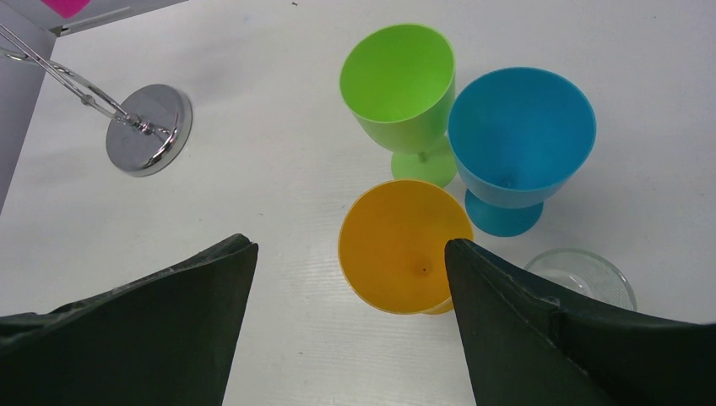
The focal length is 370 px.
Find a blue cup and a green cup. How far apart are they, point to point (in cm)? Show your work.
Blue cup: pixel (523, 123), depth ≈ 27.4 cm
Green cup: pixel (398, 67), depth ≈ 29.6 cm
Difference in the image plane ≈ 10.4 cm
Depth difference = 29.6 - 27.4 = 2.2 cm
Straight-line distance = √(difference in the image plane² + depth difference²) = √(10.4² + 2.2²) = 10.6 cm
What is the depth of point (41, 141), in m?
0.633
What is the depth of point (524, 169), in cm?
30.6
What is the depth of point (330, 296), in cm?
39.5
